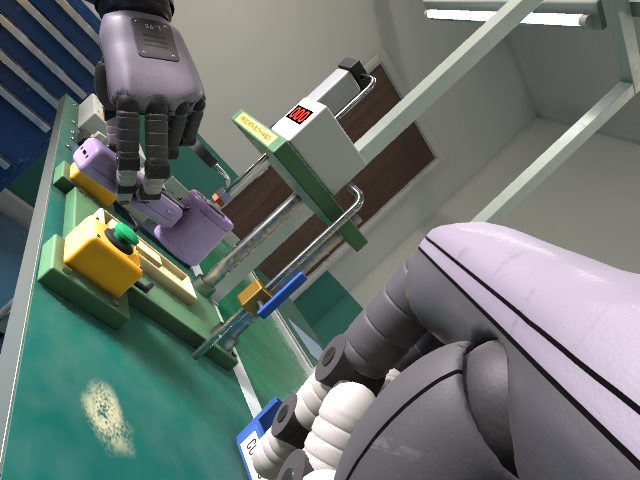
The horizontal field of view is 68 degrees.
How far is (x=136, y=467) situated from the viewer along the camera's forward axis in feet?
1.28

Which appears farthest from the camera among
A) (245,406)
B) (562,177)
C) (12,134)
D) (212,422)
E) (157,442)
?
(562,177)

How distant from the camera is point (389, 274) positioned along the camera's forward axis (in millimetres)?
3312

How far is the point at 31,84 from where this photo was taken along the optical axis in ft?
5.66

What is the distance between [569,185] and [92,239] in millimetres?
3013

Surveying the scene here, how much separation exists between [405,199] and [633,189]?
4.311 feet

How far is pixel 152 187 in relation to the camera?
0.40m

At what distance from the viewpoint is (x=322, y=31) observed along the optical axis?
8.438 feet

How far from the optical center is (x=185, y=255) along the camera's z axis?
1.572 ft

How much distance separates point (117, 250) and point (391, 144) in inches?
105.80

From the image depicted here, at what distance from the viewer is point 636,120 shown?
2.70m

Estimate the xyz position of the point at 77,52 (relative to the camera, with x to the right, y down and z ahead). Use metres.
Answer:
(-0.883, -0.683, 1.741)

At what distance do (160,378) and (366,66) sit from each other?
99.45 inches

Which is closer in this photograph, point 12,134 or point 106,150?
point 106,150

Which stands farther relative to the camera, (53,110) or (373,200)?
(373,200)

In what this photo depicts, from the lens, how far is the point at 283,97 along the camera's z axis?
8.645ft

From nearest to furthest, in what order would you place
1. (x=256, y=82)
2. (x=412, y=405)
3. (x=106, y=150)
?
(x=412, y=405) < (x=106, y=150) < (x=256, y=82)

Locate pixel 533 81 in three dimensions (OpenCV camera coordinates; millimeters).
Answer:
(1421, -1055, 3181)

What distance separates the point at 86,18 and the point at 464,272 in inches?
79.99

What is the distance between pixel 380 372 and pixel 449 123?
10.657ft

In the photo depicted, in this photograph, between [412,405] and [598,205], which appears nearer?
[412,405]

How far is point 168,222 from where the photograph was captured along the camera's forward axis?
0.46 m

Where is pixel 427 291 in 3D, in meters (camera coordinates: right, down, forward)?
(0.024, 0.011, 0.105)
